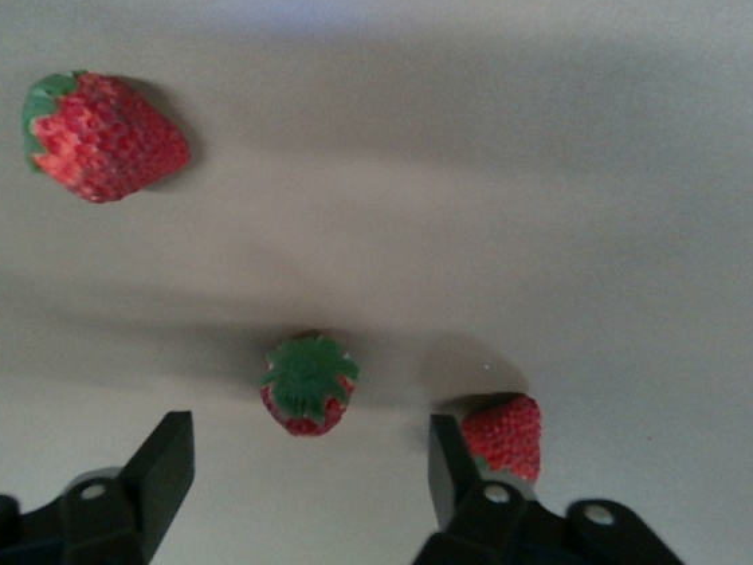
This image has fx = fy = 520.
### What's the planar correction from the current tool axis to the strawberry located at (94, 134), in centimeters?
5.0 centimetres left, then 9.0 centimetres up

